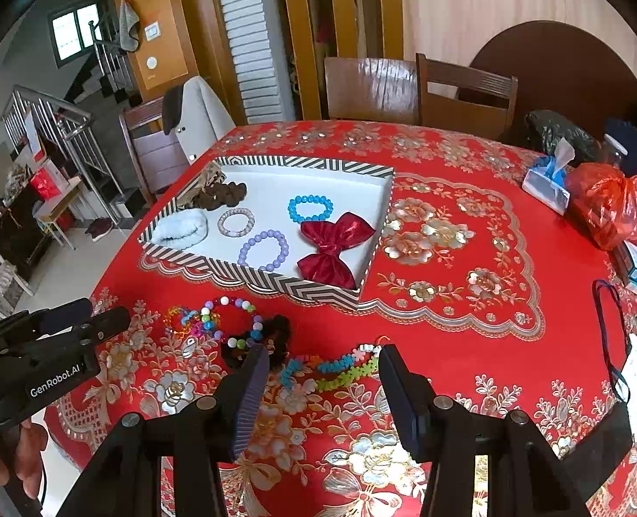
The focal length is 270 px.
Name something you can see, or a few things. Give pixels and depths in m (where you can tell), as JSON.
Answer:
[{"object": "striped tray", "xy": [274, 279], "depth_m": 0.265}, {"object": "loose bracelets", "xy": [230, 323]}]

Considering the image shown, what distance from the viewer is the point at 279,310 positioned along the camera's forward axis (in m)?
0.273

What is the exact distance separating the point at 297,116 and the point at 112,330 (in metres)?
1.328

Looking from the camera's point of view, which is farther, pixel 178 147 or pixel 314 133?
pixel 178 147

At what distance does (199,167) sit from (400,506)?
2.137ft

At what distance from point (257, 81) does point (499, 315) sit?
1193 millimetres

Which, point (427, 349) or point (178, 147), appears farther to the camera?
point (178, 147)

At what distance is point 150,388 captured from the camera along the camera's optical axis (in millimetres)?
221

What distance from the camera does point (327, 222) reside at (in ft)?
1.052

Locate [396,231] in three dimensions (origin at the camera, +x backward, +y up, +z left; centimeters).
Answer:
(-33.3, 3.6, -10.0)

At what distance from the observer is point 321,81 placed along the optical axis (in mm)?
939

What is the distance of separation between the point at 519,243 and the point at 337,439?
1.129 feet

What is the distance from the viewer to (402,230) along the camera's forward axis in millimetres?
334

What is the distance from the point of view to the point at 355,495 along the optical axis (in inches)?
5.86

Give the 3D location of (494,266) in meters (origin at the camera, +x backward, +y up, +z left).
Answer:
(-0.283, -0.005, -0.219)

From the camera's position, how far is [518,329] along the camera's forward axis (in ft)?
0.739

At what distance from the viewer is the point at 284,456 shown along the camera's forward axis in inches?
6.95

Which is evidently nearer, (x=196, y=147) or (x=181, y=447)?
(x=181, y=447)
